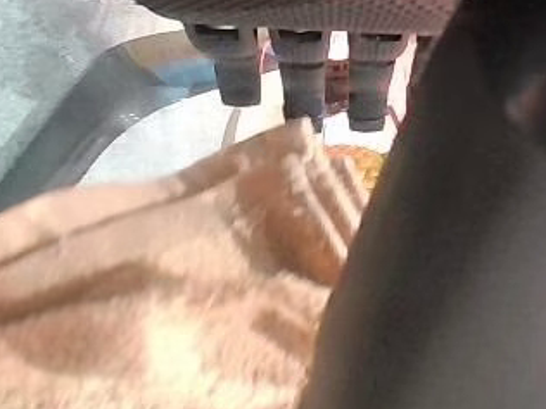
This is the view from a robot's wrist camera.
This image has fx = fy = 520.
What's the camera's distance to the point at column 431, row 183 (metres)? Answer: 0.061 meters
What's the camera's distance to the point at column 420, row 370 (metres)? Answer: 0.066 meters
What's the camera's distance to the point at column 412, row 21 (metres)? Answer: 0.077 meters
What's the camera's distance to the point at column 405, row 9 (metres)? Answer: 0.073 meters
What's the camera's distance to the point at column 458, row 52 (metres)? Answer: 0.058 meters
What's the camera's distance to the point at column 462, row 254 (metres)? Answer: 0.060 meters
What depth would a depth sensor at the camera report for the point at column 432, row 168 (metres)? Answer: 0.061 meters
